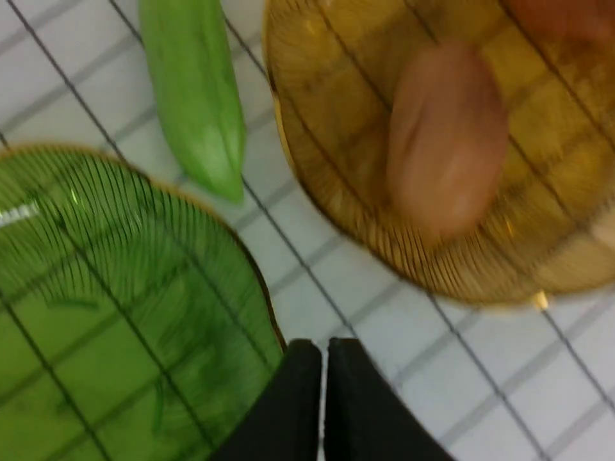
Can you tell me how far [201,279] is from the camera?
0.317 meters

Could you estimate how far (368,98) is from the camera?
0.345 m

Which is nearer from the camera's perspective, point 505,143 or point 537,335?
point 505,143

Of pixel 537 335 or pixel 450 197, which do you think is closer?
pixel 450 197

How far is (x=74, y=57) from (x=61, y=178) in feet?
0.269

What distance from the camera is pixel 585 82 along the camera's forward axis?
1.165 ft

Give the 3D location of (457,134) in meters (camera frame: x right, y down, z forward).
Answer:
(0.074, -0.048, 0.287)

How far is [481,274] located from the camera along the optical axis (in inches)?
12.78

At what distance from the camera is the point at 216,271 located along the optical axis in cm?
30.9

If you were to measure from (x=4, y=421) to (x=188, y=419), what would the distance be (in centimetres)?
9.5

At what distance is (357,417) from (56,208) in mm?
273

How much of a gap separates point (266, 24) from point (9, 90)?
153mm

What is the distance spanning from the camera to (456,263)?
0.328 meters

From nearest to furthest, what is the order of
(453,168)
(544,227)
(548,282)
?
(453,168) < (548,282) < (544,227)

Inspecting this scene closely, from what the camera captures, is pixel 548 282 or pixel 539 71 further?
pixel 539 71

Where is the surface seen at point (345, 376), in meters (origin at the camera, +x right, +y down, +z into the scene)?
(0.006, 0.024, 0.096)

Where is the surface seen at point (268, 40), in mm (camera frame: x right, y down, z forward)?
(-21, -100, 307)

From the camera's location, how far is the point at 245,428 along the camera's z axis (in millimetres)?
81

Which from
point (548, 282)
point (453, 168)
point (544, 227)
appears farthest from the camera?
point (544, 227)

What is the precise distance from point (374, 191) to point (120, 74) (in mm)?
162

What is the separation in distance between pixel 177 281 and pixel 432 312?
144 millimetres

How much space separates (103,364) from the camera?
12.26 inches

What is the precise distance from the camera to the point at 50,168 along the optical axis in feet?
0.975
